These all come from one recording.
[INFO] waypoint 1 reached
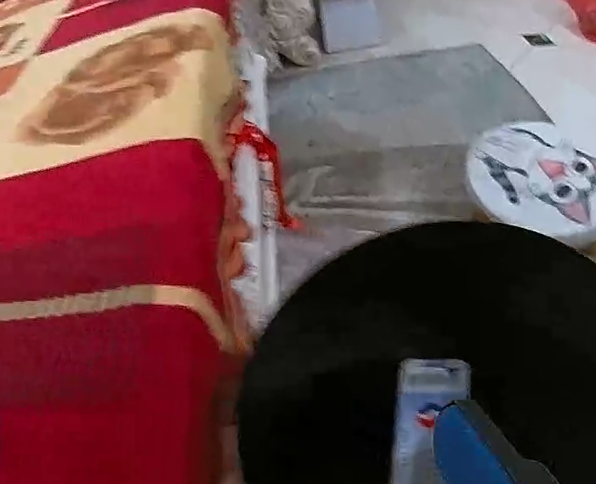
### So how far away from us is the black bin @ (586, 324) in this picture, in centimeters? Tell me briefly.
That's 24.1 centimeters.

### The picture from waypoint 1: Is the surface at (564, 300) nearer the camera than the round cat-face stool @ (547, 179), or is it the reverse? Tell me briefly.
The surface at (564, 300) is the nearer one.

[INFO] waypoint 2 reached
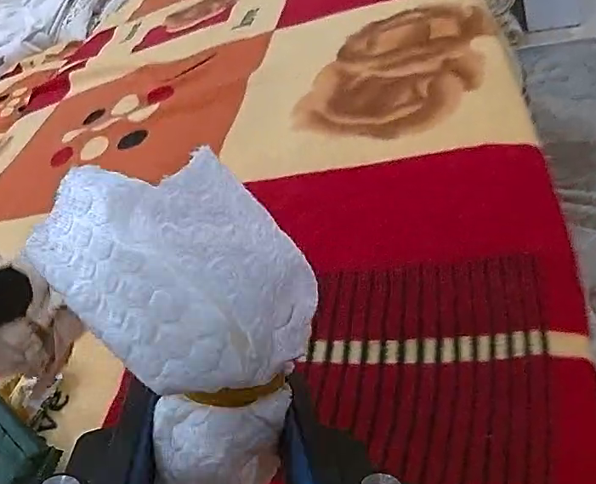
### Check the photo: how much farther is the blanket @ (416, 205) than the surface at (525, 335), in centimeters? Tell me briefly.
Close to 7.7 centimeters.

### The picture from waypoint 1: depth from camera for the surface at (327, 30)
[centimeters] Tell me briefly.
Estimated at 140.9 centimeters.

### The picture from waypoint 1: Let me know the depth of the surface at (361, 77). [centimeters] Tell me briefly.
Estimated at 132.5 centimeters.

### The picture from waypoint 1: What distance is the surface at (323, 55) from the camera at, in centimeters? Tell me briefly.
It's roughly 145.3 centimeters from the lens.

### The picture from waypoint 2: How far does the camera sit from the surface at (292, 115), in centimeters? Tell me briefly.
The camera is 40.3 centimeters from the surface at (292, 115).

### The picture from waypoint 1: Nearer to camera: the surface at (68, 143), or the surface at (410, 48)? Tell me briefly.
The surface at (68, 143) is in front.

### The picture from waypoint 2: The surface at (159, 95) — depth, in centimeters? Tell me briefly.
52.8 centimeters.

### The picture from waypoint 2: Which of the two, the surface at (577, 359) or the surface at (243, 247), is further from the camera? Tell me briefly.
The surface at (577, 359) is deeper.

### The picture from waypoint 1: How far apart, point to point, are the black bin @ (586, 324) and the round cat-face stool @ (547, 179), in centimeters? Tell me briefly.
It's about 55.3 centimeters.

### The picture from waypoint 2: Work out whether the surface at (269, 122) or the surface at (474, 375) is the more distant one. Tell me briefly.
I think the surface at (269, 122).

